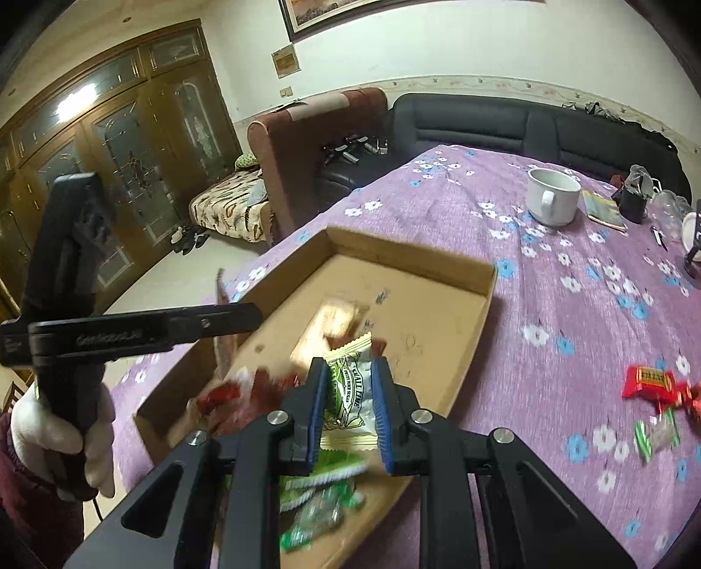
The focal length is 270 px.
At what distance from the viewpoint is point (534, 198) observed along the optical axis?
29.2 centimetres

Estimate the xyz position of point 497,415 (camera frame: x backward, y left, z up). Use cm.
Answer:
(-16.1, -10.8, -8.9)

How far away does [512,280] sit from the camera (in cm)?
24.5

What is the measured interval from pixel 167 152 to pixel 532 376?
129.45 inches

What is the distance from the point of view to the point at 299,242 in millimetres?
367

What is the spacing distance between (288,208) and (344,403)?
1.371 meters

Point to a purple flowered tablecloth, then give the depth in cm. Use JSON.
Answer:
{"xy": [569, 245], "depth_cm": 25.6}

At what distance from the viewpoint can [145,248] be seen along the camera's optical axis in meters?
2.309

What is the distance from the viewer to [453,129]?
1.194m

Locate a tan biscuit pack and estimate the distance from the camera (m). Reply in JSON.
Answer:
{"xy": [333, 319], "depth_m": 0.241}

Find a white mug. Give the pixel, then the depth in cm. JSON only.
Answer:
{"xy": [552, 197], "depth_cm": 25.2}

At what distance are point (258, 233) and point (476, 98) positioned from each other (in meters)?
1.566

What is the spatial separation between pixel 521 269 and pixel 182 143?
10.712 ft

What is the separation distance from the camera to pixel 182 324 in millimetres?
115

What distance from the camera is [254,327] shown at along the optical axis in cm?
16.3

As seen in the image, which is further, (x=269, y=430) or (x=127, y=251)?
(x=127, y=251)

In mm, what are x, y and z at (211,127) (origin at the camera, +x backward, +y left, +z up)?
(-2375, 1593, 1936)

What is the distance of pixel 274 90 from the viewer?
1982 mm

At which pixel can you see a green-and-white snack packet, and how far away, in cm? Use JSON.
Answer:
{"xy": [353, 394], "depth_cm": 11.2}

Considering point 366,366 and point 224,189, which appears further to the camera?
point 224,189

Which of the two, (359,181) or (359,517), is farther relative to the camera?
(359,181)
